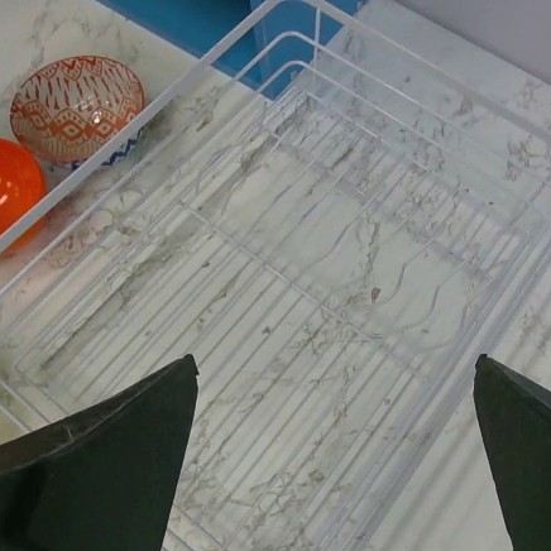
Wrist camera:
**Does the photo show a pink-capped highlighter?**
no

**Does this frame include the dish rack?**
yes

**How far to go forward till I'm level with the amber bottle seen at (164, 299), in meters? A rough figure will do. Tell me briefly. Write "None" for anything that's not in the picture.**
None

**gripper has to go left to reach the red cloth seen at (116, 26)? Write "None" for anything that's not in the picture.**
None

